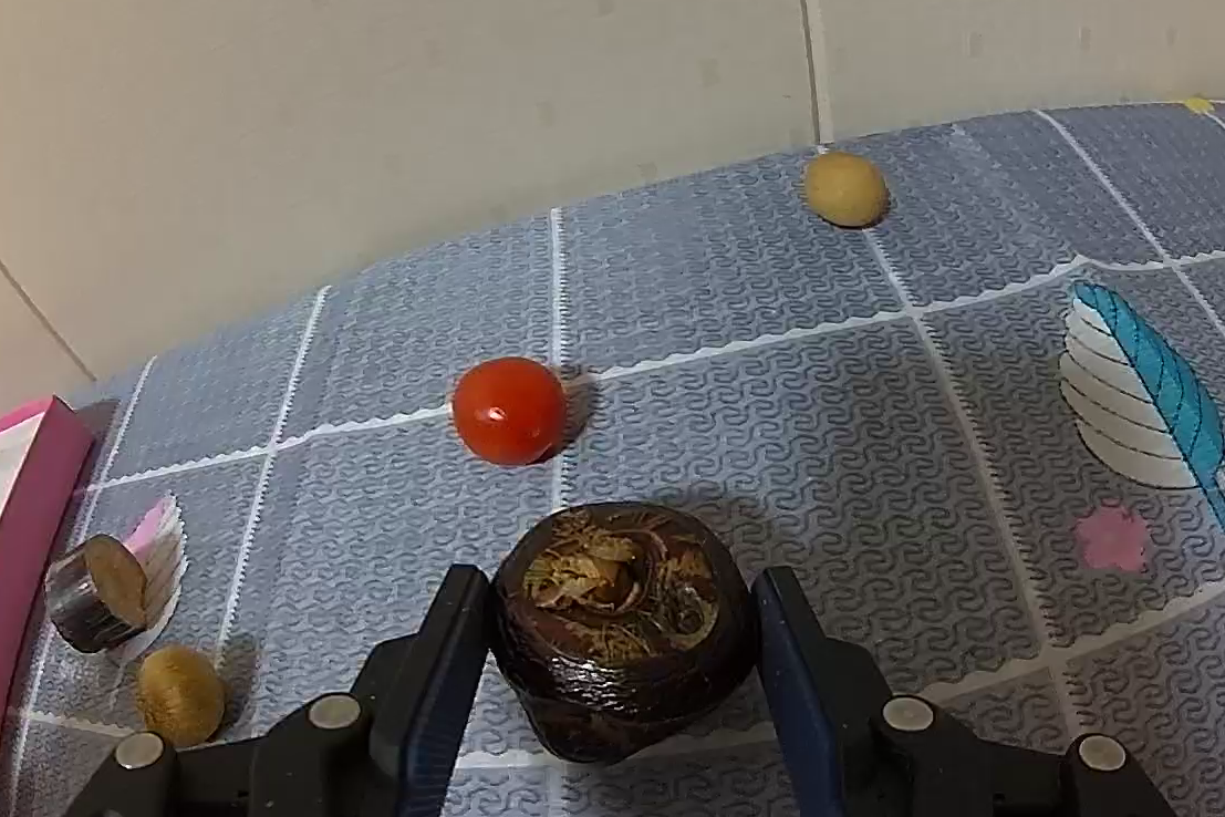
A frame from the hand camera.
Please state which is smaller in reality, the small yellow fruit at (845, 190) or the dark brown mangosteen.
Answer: small yellow fruit
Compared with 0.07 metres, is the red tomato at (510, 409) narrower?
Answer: yes
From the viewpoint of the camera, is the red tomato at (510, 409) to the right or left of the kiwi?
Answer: right
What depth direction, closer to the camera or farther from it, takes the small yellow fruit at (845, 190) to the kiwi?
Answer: closer
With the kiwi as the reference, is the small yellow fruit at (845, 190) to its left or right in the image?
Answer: right
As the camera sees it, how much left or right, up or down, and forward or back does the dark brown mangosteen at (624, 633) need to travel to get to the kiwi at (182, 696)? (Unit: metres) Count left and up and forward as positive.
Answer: (0.108, -0.036, 0.028)
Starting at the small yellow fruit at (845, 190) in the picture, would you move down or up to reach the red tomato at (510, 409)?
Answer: down
